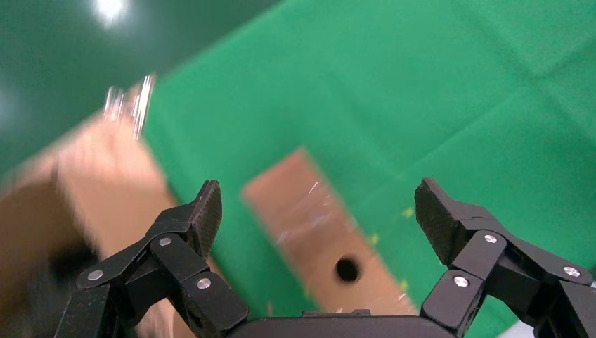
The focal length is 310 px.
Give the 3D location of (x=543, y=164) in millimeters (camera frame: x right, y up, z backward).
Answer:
(360, 12, -445)

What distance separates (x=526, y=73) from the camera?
18.05 inches

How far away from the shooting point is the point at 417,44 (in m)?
0.458

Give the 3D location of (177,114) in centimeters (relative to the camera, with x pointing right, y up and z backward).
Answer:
(-17.8, 8.5, -44.7)

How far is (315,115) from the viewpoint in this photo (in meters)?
0.449

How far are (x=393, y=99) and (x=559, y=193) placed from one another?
276 millimetres

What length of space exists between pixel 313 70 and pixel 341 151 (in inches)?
4.96

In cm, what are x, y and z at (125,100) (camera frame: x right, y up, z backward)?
(-25.5, 10.6, -44.6)

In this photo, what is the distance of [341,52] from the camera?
45.6 cm

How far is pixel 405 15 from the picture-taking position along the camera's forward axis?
0.461 meters

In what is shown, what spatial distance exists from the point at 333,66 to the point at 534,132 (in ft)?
1.031

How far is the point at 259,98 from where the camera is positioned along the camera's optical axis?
450 mm

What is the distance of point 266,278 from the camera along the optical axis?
434 mm

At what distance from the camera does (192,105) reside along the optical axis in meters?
0.448

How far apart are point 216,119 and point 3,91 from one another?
0.317 meters

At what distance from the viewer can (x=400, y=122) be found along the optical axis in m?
0.450

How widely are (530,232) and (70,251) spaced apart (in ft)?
2.153

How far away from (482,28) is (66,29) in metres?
0.631
